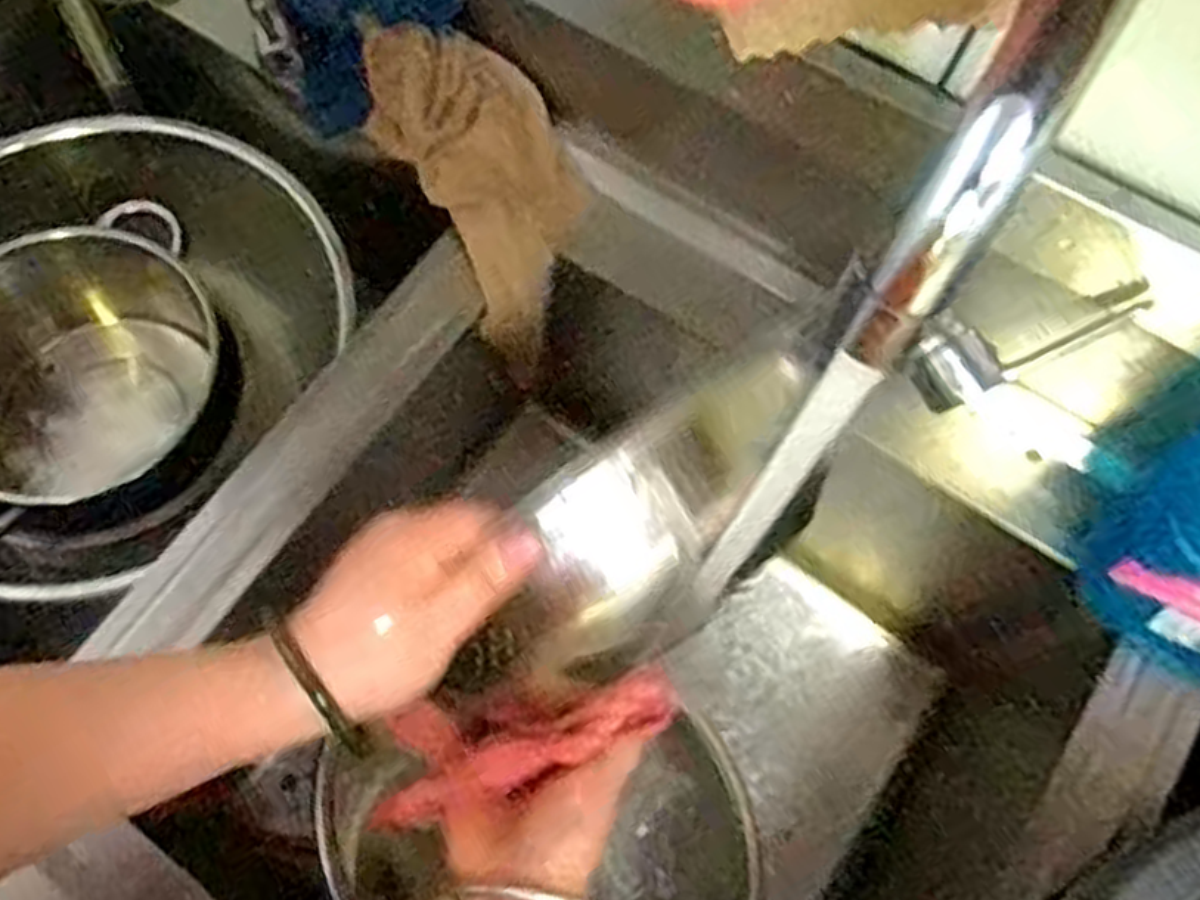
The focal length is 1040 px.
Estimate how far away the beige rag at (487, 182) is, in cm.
67.8
